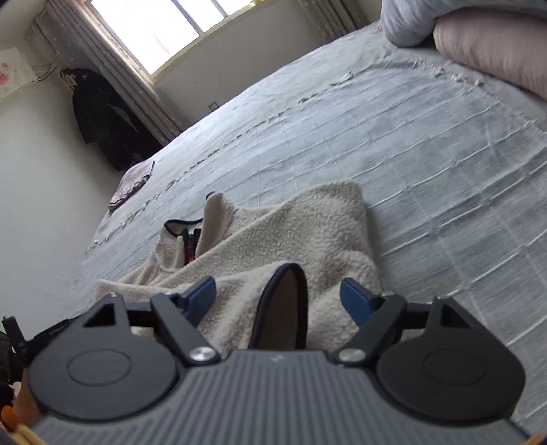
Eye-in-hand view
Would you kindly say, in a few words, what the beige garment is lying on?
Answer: A grey quilted bedspread
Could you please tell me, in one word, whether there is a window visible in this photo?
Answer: Yes
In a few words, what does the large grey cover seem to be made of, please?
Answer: Quilted fabric
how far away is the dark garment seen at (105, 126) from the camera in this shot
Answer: 1.72 metres
